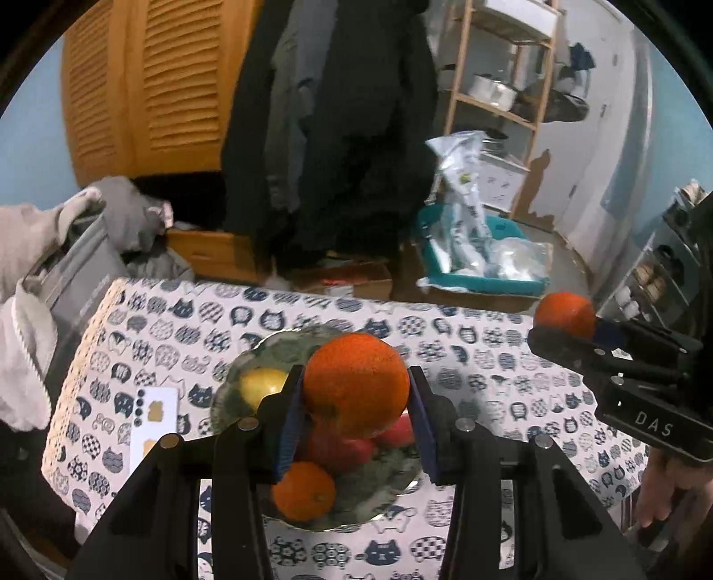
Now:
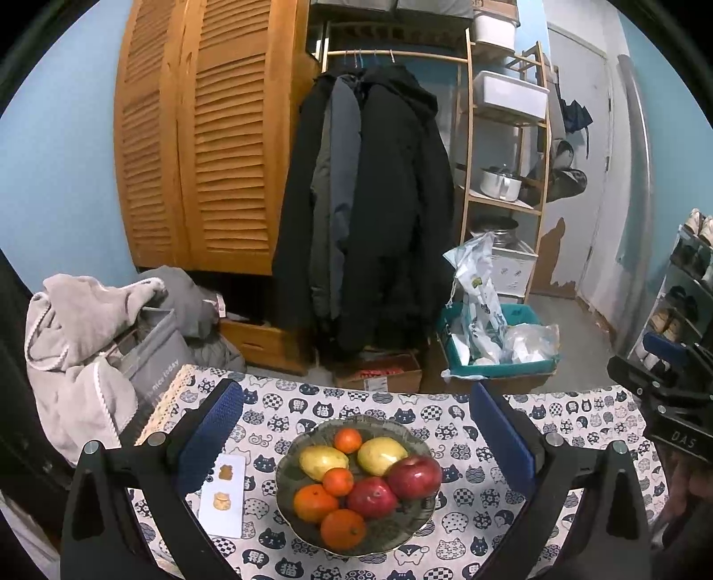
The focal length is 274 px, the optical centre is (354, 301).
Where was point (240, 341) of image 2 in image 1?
[189, 252]
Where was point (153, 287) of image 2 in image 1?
[87, 197]
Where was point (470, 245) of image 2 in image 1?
[459, 138]
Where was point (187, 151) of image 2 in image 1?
[136, 48]
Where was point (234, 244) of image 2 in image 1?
[180, 140]
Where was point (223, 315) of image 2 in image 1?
[170, 224]
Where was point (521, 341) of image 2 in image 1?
[509, 256]
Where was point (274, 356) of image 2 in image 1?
[224, 265]
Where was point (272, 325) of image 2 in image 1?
[223, 231]
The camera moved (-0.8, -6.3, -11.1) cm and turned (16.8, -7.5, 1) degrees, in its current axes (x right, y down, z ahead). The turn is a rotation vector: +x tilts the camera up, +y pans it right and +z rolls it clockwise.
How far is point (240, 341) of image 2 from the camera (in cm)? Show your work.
Same point in image 1: (189, 252)
Lens distortion: too large to triangulate
Estimated depth ≈ 97.3 cm
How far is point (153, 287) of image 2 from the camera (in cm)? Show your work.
Same point in image 1: (87, 197)
Lens distortion: too large to triangulate
Estimated depth ≈ 60.3 cm
